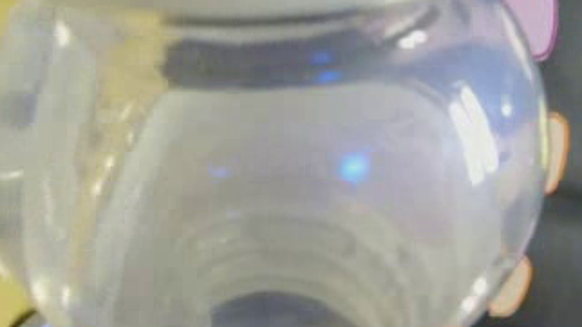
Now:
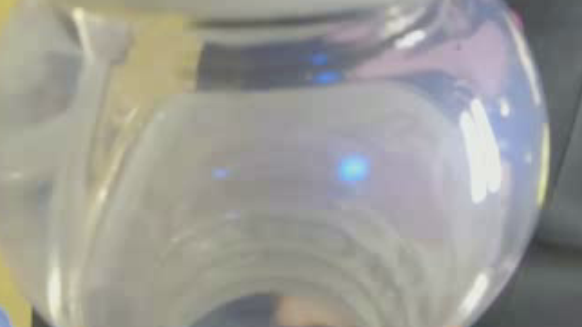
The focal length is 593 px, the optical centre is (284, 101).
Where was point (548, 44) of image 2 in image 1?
[581, 3]
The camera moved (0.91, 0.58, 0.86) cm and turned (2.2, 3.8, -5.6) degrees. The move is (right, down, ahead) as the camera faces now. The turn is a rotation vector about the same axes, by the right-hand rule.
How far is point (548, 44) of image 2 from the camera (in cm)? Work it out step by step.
Match in image 1: (581, 3)
Lens distortion: too large to triangulate
Depth by eye ≈ 77.6 cm
